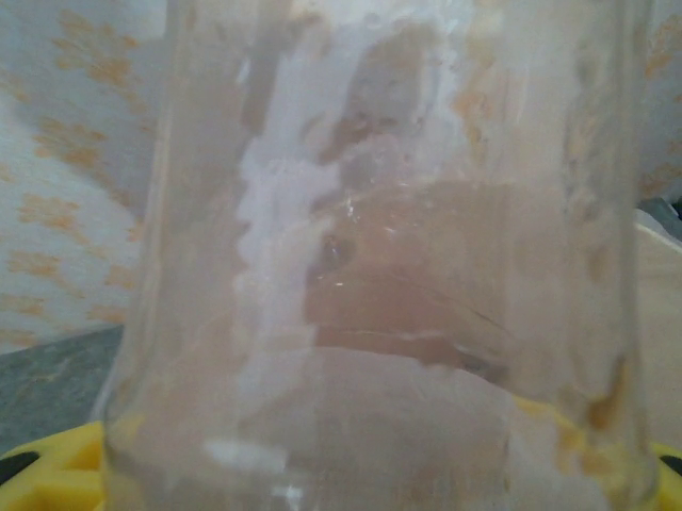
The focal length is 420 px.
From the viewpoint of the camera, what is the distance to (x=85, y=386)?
54.1 centimetres

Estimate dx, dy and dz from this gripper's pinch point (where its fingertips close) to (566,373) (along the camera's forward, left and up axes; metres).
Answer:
(0.094, -0.100, -0.020)

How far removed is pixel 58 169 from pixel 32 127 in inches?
1.76

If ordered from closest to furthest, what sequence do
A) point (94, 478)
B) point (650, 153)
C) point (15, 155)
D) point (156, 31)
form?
point (94, 478) → point (156, 31) → point (15, 155) → point (650, 153)

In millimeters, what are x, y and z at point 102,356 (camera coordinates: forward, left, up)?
(562, 330, -142)

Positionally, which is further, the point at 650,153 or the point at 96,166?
the point at 650,153

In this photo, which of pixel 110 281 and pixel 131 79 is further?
pixel 110 281

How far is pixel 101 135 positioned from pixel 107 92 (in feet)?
0.142

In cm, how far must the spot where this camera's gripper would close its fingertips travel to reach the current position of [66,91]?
33.4

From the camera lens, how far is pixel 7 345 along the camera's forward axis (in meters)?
0.581

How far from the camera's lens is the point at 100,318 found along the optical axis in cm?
56.3

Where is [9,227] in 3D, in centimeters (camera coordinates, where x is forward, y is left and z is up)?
(40.5, 33.0, 2.4)

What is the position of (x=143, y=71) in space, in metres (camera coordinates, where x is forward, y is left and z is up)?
(0.302, 0.148, 0.132)

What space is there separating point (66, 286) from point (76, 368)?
13.7 cm

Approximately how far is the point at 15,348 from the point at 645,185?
0.873m

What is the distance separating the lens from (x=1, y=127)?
321mm

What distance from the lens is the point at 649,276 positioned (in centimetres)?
18.9

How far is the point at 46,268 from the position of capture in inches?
18.23

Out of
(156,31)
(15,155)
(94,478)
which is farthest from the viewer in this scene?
(15,155)

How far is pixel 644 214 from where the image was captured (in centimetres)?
51.9

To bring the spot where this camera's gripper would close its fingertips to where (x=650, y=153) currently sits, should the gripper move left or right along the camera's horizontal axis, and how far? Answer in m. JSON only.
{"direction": "right", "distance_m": 0.339}

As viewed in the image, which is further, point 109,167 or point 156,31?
point 109,167

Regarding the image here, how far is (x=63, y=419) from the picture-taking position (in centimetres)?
52.2

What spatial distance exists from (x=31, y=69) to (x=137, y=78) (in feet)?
0.225

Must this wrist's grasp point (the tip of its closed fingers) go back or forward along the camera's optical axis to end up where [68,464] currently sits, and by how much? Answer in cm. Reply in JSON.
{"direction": "back", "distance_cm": 3.3}

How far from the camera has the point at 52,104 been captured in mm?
312

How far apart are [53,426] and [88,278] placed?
20.1 cm
